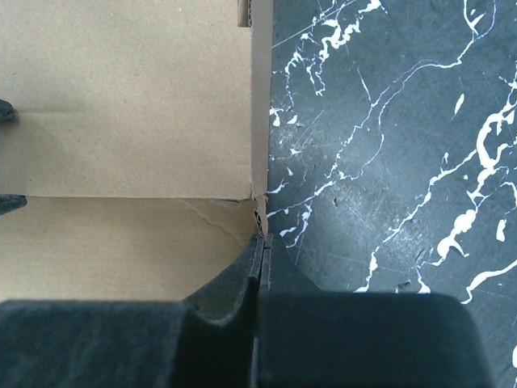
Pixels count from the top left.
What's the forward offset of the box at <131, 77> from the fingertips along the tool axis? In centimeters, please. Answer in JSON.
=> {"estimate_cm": 3.3}
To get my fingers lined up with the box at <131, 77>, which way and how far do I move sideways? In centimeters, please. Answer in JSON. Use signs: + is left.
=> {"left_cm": 4.7}
